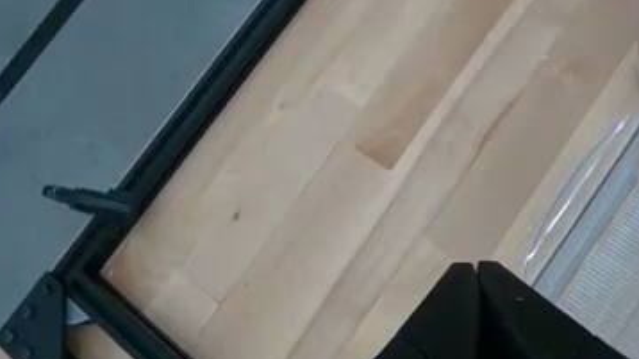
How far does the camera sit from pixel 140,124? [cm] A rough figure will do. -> Its depth is about 149 cm.
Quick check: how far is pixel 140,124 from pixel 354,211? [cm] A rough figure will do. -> They're about 118 cm apart.
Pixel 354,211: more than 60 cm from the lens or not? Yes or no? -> no
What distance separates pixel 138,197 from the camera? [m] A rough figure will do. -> That's 0.46 m.
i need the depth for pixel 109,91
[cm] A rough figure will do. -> 155 cm, roughly.
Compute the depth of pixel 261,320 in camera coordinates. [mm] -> It's about 417 mm away.
